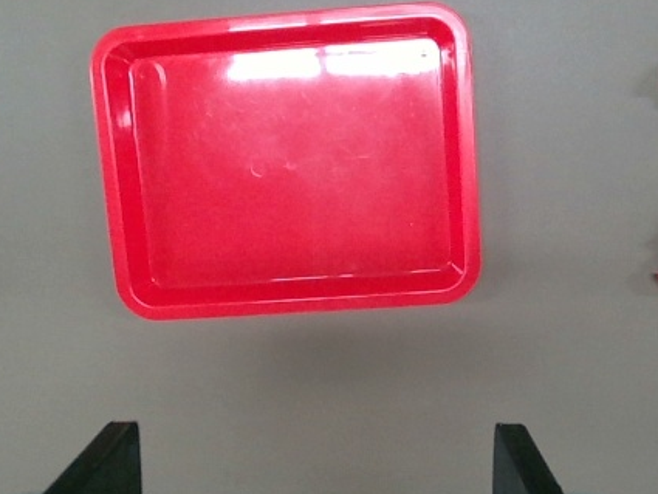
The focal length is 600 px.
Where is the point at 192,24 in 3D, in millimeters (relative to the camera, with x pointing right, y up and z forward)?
(-118, 193, 513)

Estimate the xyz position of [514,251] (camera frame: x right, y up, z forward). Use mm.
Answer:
(174, -4, 554)

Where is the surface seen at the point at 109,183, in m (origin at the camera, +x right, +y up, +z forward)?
(-0.196, 0.057, 0.542)

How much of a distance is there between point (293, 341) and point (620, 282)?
0.314 m

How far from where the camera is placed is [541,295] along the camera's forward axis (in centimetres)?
55.9

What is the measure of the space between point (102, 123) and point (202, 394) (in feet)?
0.898

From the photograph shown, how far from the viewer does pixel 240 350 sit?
1.943ft

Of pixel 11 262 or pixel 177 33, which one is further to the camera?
pixel 11 262

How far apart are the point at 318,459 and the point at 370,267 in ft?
0.660

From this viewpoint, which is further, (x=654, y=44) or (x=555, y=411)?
(x=555, y=411)

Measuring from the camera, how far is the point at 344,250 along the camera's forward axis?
0.565m

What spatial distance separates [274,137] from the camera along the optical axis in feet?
1.803

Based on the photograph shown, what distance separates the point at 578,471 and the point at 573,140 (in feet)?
1.059

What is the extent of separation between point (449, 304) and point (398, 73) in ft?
0.720

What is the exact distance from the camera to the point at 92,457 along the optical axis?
5.31 inches

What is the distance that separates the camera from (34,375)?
613 millimetres

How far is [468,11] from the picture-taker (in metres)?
0.517

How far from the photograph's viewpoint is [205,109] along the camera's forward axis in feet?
1.803

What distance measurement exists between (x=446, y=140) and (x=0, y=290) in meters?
0.453

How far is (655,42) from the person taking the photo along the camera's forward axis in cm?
51.0

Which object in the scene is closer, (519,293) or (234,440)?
(519,293)
